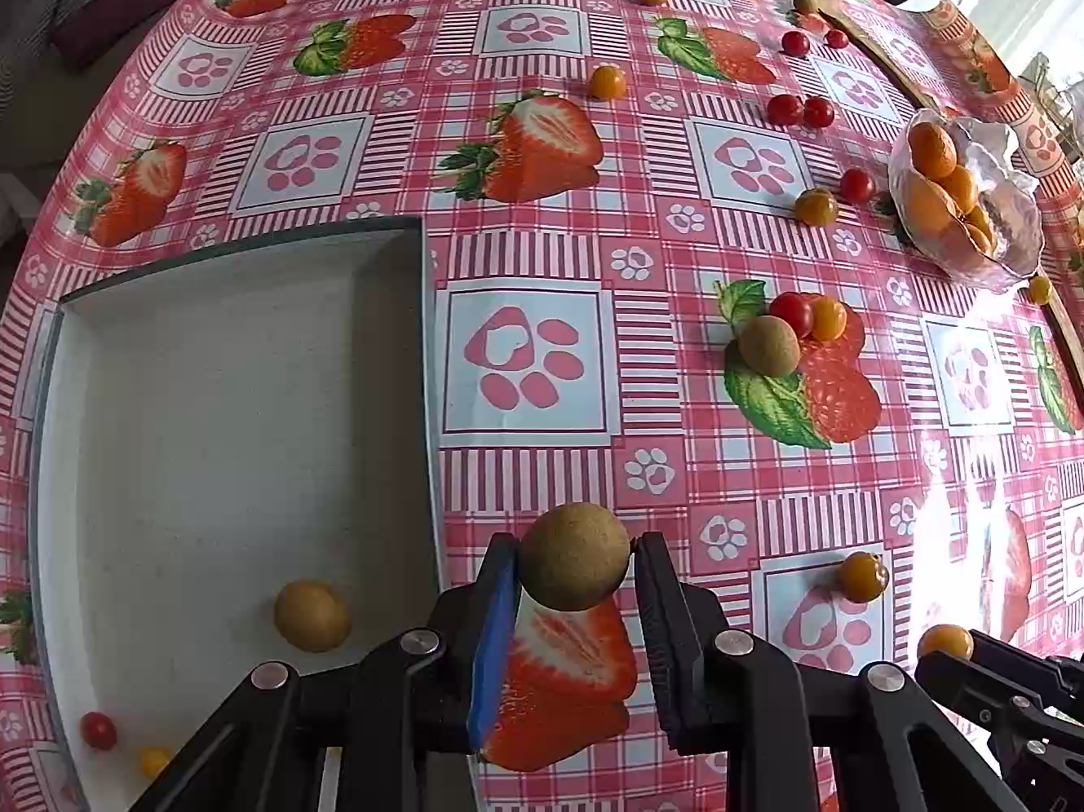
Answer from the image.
**Question:** Ignoring the half of the frame that the red cherry tomato at pixel (820,112) is missing from, which half remains to look at, right or left?
A: left
B: right
**Answer:** B

**Question:** If a card slides sideways across the lens and the brown kiwi-like fruit at pixel (575,546) is still visible after the red cherry tomato at pixel (820,112) is hidden, which side did the card come from, right or left?
A: right
B: left
**Answer:** A

**Question:** To focus on the brown kiwi-like fruit at pixel (575,546) instead of the yellow fruit at pixel (933,152), should a photographer set the lens farther or nearer?
A: nearer
B: farther
**Answer:** A

**Question:** Counting the yellow fruit at pixel (933,152) and the brown kiwi-like fruit at pixel (575,546), how many lie further left in the image than the brown kiwi-like fruit at pixel (575,546): none or one?
A: one
B: none
**Answer:** B

**Question:** If you ran a tape measure from the lens to each object, which of the red cherry tomato at pixel (820,112) or the brown kiwi-like fruit at pixel (575,546) would give the larger reading?
A: the red cherry tomato
B: the brown kiwi-like fruit
**Answer:** A

**Question:** Suppose the wrist-camera picture is spun 180 degrees. Of the red cherry tomato at pixel (820,112) or the brown kiwi-like fruit at pixel (575,546), which ends up closer to the image's bottom?
A: the red cherry tomato
B: the brown kiwi-like fruit
**Answer:** A

